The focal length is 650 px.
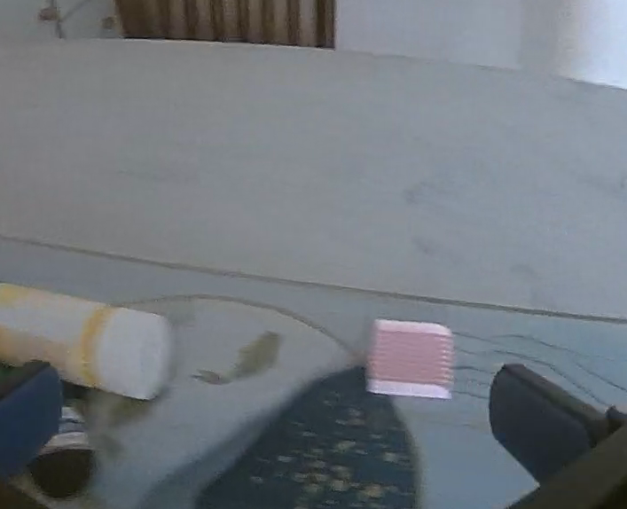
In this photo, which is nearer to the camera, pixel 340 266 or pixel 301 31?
pixel 340 266

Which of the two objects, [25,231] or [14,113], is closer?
[25,231]

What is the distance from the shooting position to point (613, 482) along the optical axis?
71mm

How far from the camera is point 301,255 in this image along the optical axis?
40.7 centimetres

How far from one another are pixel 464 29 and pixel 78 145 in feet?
2.996

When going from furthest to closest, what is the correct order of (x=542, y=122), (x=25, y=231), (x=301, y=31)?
(x=301, y=31) > (x=542, y=122) > (x=25, y=231)

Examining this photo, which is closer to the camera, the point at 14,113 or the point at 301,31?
the point at 14,113

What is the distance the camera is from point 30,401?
0.109 meters

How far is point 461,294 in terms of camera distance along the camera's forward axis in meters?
0.379

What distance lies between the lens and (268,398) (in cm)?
33.2

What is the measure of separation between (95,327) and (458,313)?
0.197m

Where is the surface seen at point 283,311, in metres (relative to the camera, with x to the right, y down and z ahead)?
(-0.017, 0.033, 0.375)

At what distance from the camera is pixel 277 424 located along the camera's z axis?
32.0 cm

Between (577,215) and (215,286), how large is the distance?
245 mm

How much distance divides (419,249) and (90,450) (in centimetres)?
22.8

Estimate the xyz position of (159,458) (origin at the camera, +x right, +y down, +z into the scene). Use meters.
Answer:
(-0.074, 0.101, 0.306)

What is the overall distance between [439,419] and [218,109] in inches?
13.06

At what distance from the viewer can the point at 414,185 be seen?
452 millimetres

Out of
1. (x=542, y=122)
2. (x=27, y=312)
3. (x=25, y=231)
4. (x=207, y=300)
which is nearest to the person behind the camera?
(x=27, y=312)

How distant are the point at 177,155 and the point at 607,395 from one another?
1.132 feet

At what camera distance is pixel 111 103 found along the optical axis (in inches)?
21.95

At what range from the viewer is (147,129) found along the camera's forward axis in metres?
0.522

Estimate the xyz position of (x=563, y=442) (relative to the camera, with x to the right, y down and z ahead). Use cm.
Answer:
(4.1, 3.1, 9.9)
